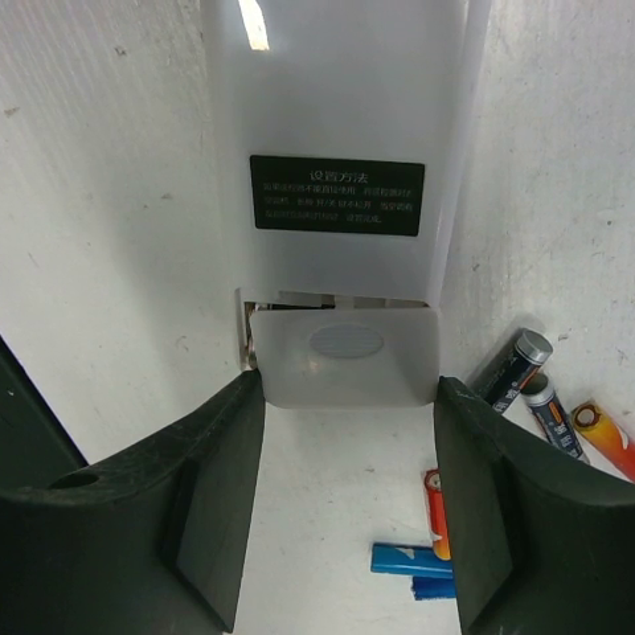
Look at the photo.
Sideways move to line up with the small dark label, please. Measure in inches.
It comes to 0.4 inches to the left.
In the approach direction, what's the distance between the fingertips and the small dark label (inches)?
Around 0.4 inches to go.
